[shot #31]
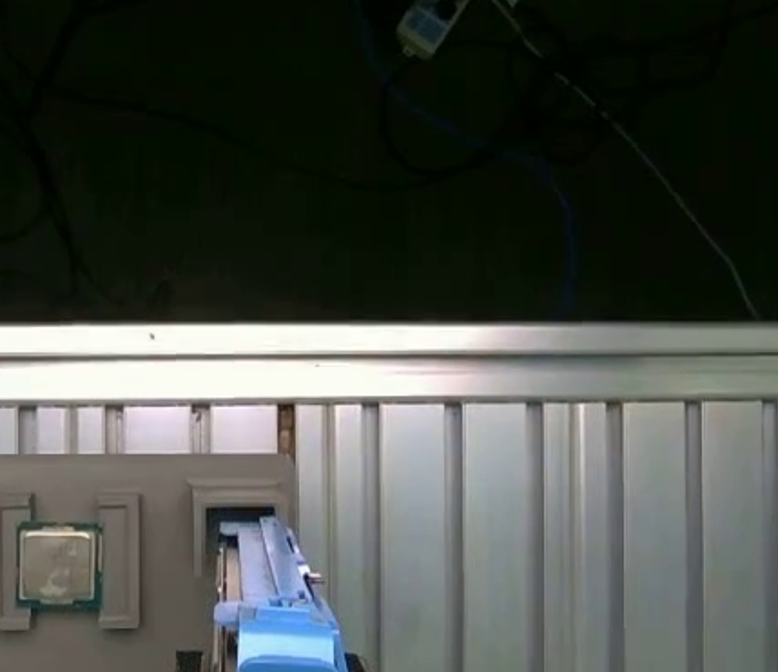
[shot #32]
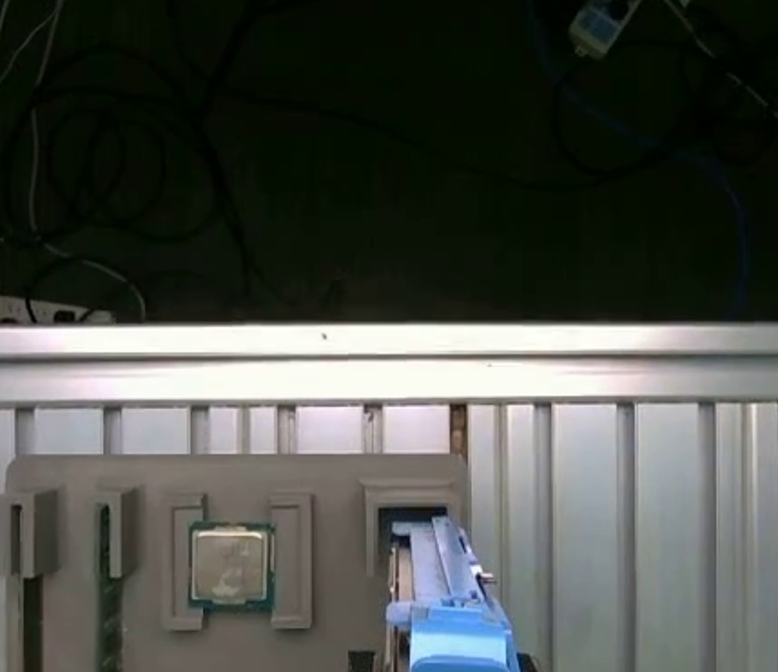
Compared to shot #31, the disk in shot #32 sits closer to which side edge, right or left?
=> Right
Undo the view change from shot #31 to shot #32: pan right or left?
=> Right
